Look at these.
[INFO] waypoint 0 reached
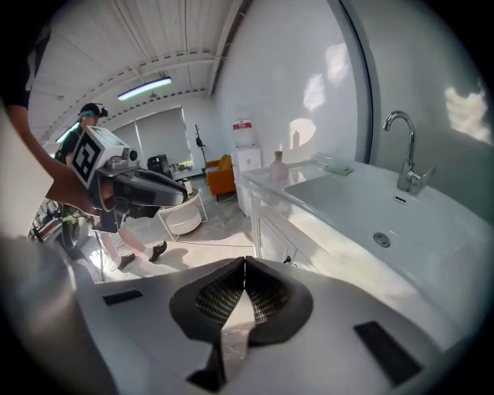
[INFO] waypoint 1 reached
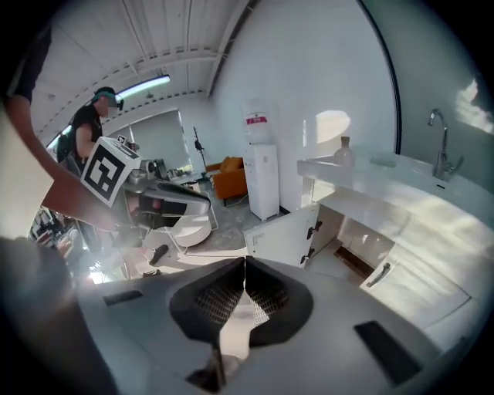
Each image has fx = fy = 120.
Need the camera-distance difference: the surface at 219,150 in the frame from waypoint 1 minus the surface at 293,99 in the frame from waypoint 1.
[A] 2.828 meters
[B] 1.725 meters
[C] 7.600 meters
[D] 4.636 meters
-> [A]
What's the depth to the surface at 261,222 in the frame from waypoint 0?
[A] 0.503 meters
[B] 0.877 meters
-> [A]
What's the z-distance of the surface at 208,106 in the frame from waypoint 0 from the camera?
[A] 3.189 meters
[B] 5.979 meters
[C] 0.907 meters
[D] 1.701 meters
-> [A]
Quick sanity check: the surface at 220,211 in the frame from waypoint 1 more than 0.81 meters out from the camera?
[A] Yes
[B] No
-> [A]
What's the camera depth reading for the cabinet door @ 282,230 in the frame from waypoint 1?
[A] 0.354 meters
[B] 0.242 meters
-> [A]
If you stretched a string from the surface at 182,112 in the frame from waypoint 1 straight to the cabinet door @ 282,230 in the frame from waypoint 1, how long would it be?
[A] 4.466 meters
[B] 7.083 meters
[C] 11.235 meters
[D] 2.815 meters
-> [A]
